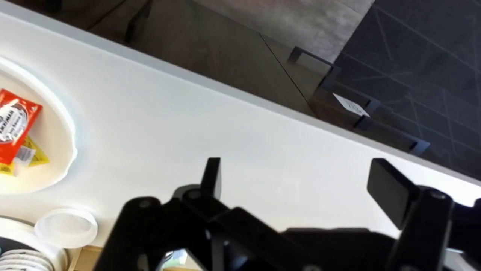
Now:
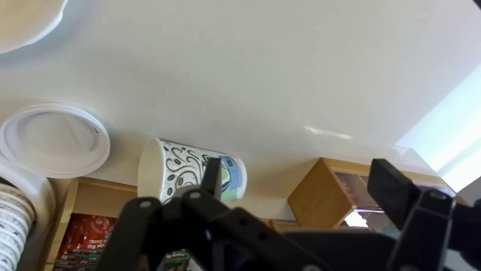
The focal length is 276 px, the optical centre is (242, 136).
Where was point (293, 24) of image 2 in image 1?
[203, 160]
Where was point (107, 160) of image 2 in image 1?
[96, 236]
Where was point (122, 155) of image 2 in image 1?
[108, 232]
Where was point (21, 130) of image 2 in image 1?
[48, 221]
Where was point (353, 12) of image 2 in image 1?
[242, 150]
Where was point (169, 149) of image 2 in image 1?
hidden
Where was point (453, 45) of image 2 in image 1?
[331, 160]
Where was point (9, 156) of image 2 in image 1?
[41, 236]
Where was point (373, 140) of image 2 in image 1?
[298, 219]
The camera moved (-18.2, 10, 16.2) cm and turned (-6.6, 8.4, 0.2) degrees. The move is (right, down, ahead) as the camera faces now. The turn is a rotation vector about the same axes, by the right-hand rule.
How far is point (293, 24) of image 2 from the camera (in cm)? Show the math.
In image 1: (203, 160)
Lens distortion: small
Corrected for the turn = (203, 160) rotated by (6.6, -8.4, -0.2) degrees = (161, 129)
Disparity in x = 161 - 293 = -132 px
Pixels from centre = 161 - 242 = -81 px
Depth = (focal length * move right - pixels from centre * move ahead) / disparity = (276 * (-18.2) - (-81) * 16.2) / (-132) = (-5023.2 - (-1312.2)) / (-132) = -3711 / (-132) = 28.1 cm
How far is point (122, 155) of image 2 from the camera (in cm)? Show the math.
In image 1: (108, 232)
Lens distortion: small
Corrected for the turn = (108, 232) rotated by (6.6, -8.4, -0.2) degrees = (60, 205)
Disparity in x = 60 - 122 = -62 px
Pixels from centre = 60 - 242 = -182 px
Depth = (focal length * move right - pixels from centre * move ahead) / disparity = (276 * (-18.2) - (-182) * 16.2) / (-62) = (-5023.2 - (-2948.4)) / (-62) = -2074.8 / (-62) = 33.5 cm
